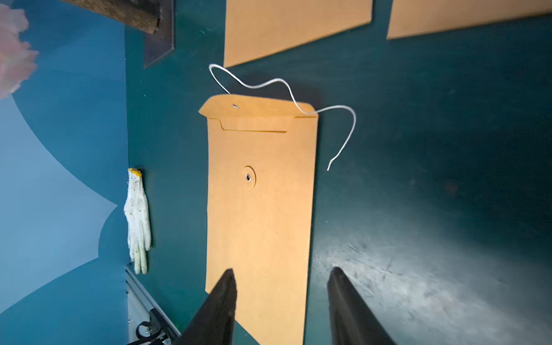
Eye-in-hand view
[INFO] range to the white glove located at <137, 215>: 498 millimeters
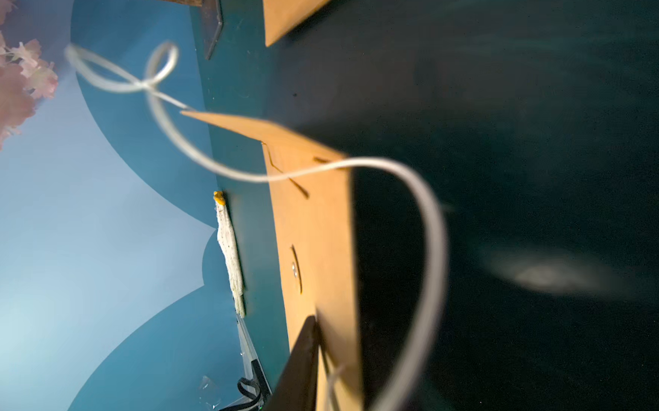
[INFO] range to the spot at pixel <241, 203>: 360 millimeters
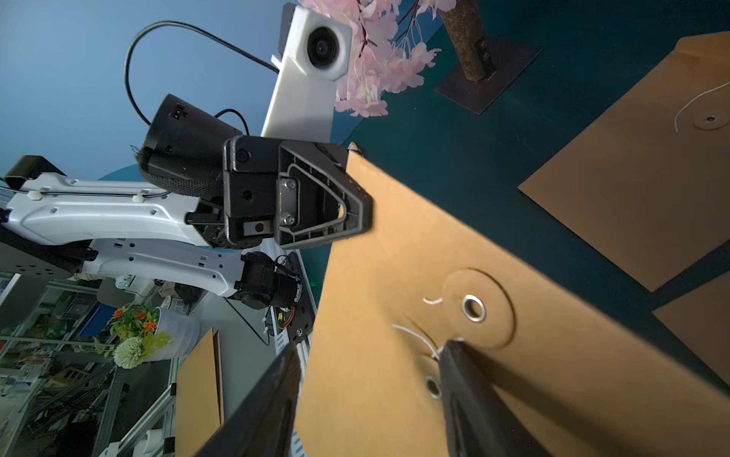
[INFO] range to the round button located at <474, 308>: 92 millimeters
